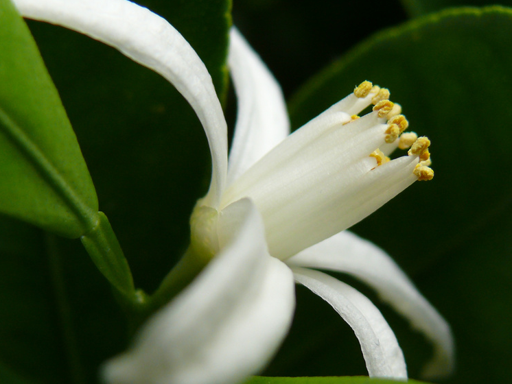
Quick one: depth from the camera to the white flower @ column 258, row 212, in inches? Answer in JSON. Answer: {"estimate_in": 2.2}
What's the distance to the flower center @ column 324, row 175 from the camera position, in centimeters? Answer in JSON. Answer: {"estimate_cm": 6.1}
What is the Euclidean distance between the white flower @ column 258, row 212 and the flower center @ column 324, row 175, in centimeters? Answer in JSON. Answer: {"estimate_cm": 0.7}
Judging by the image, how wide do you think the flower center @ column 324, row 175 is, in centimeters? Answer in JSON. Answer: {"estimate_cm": 0.6}
